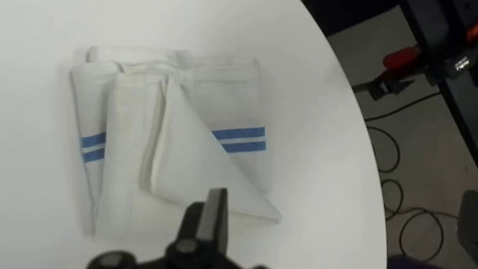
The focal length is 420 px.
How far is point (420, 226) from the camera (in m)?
1.479
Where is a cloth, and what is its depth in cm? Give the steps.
Position in the image: (173, 131)
Edges: (80, 143), (264, 128)
Apparent size = sqrt((264 - 80)^2 + (143 - 128)^2) = 185 px
True size ≈ 18.2 cm
Distance = focal length * true size / apparent size = 420 * 18.2 / 185 = 41.3 cm
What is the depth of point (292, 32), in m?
0.457
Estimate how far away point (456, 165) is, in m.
1.504
